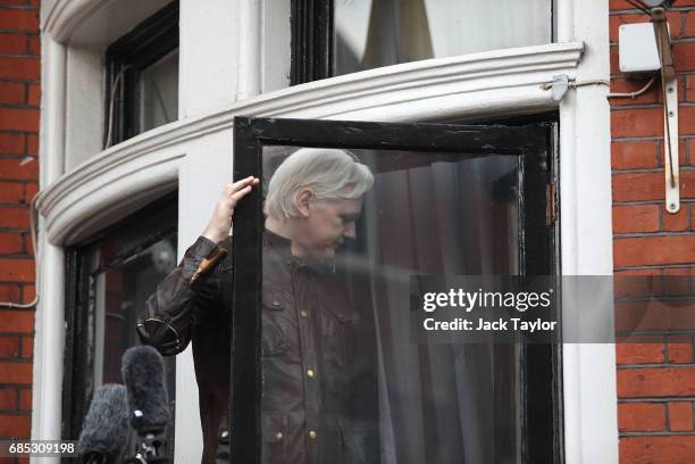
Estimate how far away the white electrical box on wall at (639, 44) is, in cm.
798.2
